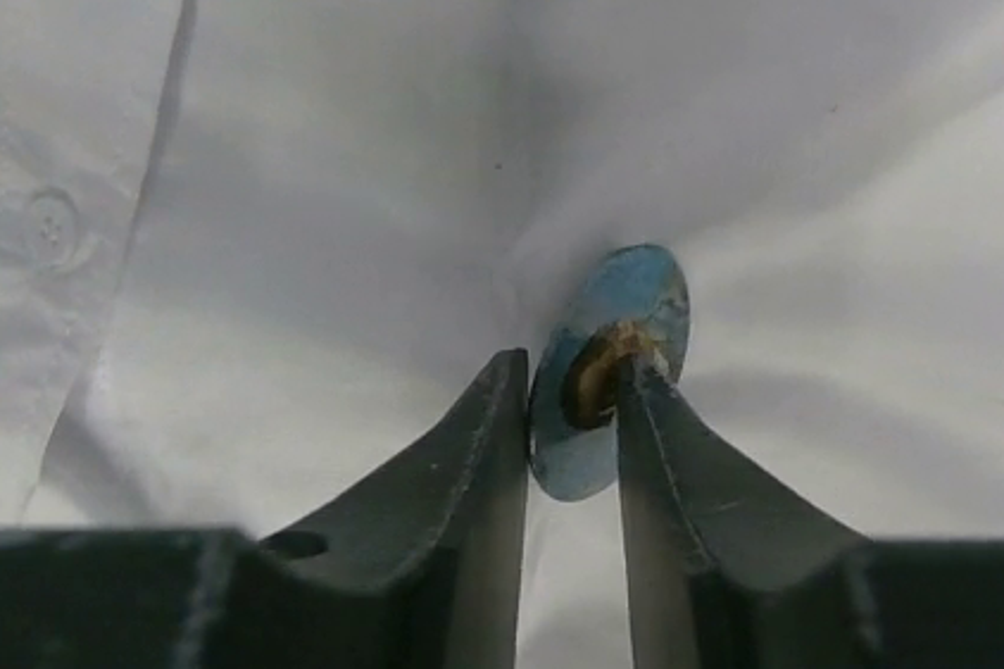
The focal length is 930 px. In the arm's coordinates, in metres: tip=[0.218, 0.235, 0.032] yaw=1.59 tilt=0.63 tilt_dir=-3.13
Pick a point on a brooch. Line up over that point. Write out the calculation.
Brooch: at (617, 339)
Spot straight below the gripper: (571, 375)
Error right in the picture ≈ 0.007 m
Error up in the picture ≈ 0.007 m
Picture right, in the arm's axes = (cos(yaw), sin(yaw)) = (cos(1.59), sin(1.59)) = (-0.019, 1.000)
Picture up, in the arm's axes = (-sin(yaw), cos(yaw)) = (-1.000, -0.019)
Move = error right × picture right + error up × picture up = 0.007 × (-0.019, 1.000) + 0.007 × (-1.000, -0.019) = (-0.007, 0.007) m
Goal = tip + move = (0.218, 0.235) + (-0.007, 0.007) = (0.211, 0.242) m
Length of the move = √((-0.007)² + 0.007²) = 0.010 m
Lined up before moving (within 0.02 m)? 0.010 < 0.02, so yes
